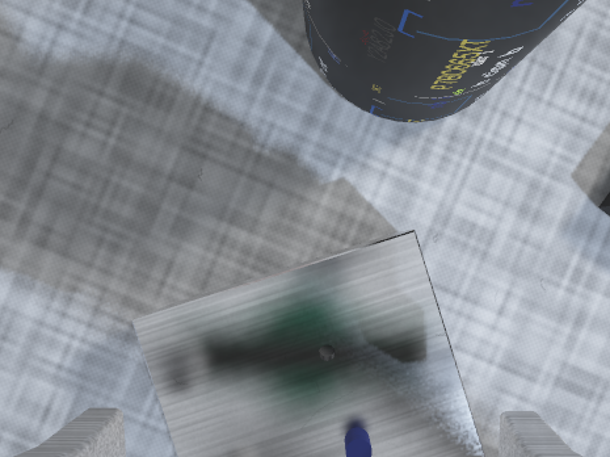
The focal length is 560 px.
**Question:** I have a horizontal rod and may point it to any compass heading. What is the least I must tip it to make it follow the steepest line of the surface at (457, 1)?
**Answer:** 90°.

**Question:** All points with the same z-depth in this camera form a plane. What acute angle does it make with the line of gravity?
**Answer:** 88°.

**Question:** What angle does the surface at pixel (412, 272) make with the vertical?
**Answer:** 90°.

